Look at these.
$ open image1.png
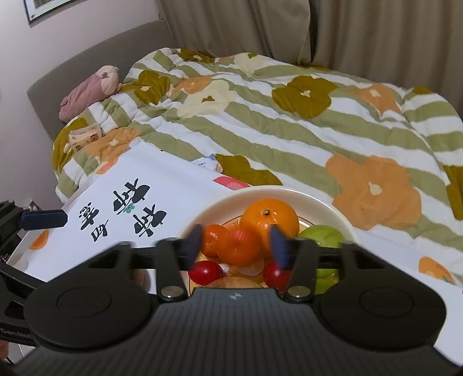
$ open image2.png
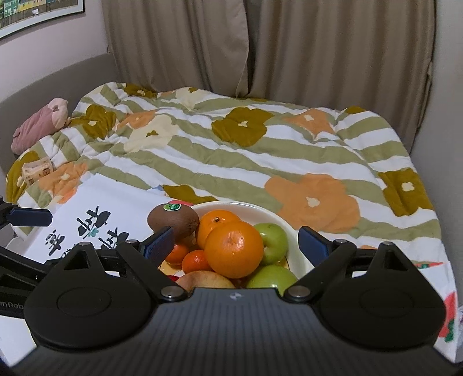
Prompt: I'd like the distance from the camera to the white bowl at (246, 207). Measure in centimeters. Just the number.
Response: 29.7

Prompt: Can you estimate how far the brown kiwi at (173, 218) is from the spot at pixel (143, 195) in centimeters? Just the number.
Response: 17.1

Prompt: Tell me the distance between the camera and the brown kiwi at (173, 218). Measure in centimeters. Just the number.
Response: 23.5

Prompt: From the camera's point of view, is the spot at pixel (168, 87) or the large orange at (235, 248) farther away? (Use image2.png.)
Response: spot at pixel (168, 87)

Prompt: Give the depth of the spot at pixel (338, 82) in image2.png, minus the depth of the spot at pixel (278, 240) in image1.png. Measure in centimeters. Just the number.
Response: 90.7

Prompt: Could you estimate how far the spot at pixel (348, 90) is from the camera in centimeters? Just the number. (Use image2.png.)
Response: 101.6

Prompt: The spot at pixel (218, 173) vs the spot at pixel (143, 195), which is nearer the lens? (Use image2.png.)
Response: spot at pixel (143, 195)

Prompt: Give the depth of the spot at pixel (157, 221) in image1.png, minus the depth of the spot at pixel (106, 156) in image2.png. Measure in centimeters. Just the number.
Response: -53.8

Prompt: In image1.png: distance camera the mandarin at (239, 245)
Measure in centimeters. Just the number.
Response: 19.6

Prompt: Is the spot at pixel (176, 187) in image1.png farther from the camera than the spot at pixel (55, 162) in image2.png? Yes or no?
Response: no

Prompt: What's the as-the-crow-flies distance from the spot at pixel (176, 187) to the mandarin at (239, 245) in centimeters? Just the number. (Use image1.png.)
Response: 16.7

